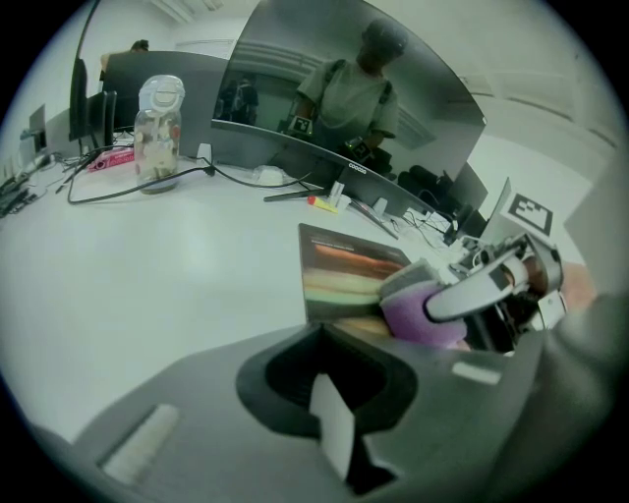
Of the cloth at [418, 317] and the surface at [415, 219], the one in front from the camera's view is the cloth at [418, 317].
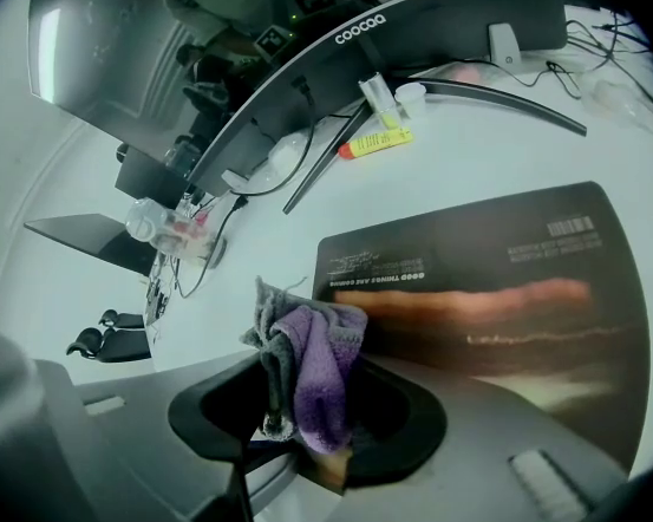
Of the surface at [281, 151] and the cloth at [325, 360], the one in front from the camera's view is the cloth at [325, 360].
